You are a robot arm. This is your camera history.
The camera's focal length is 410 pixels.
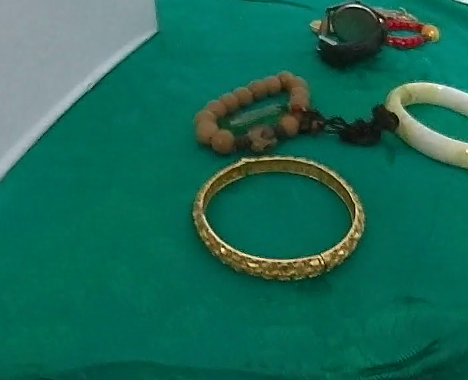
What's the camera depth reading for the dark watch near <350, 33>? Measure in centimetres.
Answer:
roughly 30.3 cm
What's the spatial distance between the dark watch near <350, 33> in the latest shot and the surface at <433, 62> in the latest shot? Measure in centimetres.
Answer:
roughly 7.1 cm
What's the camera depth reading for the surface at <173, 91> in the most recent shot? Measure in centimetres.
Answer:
roughly 25.1 cm
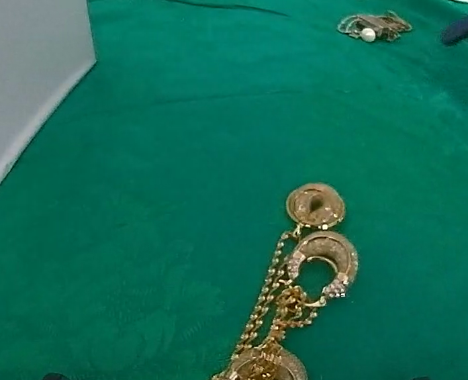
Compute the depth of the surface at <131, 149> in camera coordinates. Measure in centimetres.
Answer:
roughly 18.4 cm
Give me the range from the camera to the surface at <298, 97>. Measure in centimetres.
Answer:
roughly 21.9 cm
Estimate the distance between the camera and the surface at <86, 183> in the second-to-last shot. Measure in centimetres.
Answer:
roughly 18.3 cm
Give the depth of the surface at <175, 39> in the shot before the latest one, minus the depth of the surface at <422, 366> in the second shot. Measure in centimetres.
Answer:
21.9 cm
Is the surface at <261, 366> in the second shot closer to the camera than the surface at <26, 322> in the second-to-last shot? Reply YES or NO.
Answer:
YES
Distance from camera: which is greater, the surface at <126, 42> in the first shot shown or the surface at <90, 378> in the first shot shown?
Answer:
the surface at <126, 42> in the first shot shown
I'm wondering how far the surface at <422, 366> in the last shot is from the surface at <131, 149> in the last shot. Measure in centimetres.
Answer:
roughly 14.9 cm
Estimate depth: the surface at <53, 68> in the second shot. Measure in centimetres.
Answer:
roughly 20.8 cm
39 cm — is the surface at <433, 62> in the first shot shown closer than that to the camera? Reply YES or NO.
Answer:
YES
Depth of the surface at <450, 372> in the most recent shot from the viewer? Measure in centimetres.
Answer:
roughly 10.4 cm
